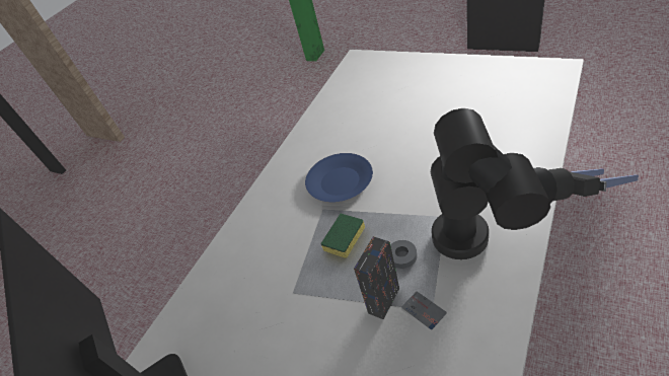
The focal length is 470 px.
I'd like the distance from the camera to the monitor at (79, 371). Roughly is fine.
0.75 m

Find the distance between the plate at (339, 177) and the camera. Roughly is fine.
1.37 m

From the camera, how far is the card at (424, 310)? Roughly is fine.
1.02 m

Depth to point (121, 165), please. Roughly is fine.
2.73 m

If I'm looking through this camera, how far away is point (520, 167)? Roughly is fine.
0.87 m

